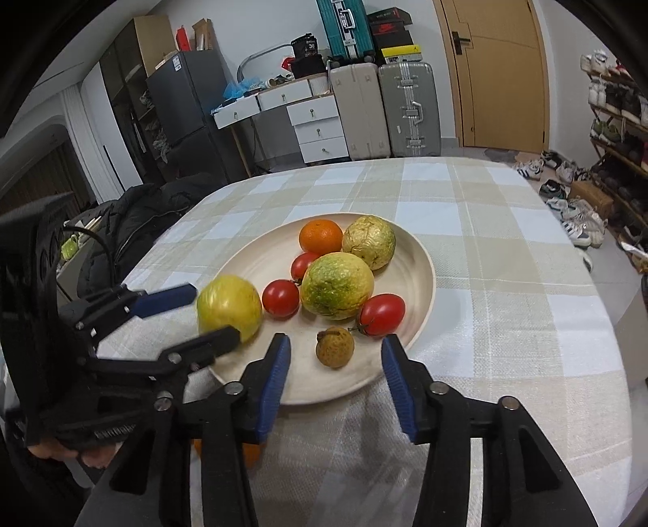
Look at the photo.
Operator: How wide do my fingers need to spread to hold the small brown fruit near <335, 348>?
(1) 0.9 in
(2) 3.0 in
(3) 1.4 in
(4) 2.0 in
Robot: 1
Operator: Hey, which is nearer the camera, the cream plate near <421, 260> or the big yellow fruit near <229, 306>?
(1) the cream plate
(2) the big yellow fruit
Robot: 2
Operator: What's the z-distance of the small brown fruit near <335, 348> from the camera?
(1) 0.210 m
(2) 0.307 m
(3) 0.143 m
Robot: 3
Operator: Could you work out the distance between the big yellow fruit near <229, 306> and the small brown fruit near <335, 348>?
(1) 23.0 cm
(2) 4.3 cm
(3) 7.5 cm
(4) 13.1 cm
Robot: 3
